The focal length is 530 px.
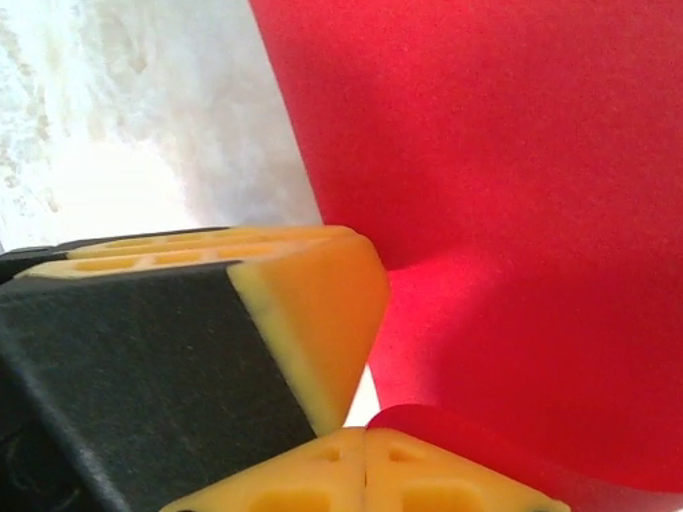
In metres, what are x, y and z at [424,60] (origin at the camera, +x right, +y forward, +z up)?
(0.015, 0.092, 0.034)

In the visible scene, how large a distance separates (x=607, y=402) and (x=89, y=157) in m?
0.238

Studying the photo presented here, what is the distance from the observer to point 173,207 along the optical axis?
196 millimetres

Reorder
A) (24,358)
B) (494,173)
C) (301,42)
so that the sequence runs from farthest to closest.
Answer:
(301,42), (494,173), (24,358)

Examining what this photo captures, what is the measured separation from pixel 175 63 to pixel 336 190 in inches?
2.95

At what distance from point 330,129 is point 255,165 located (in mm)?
36

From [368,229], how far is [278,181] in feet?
0.116

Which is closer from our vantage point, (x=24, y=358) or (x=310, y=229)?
(x=24, y=358)

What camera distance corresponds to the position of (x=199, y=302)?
2.88 inches

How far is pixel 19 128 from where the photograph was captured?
325mm

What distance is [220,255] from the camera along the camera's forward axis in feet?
0.282

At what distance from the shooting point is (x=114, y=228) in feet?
0.838

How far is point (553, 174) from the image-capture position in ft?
0.266

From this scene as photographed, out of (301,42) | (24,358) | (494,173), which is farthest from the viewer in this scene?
(301,42)

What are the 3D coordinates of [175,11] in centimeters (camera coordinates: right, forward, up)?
(-4.7, 15.0, 6.9)

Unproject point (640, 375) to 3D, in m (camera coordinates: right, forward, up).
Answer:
(0.047, 0.081, -0.019)

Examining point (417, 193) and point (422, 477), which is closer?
point (422, 477)

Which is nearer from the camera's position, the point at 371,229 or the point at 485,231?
the point at 485,231

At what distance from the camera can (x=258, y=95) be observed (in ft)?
0.441

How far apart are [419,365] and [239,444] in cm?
5.8

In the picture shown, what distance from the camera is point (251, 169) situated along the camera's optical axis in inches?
5.84

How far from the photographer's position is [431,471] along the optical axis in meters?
0.073

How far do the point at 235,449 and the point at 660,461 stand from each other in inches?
2.68
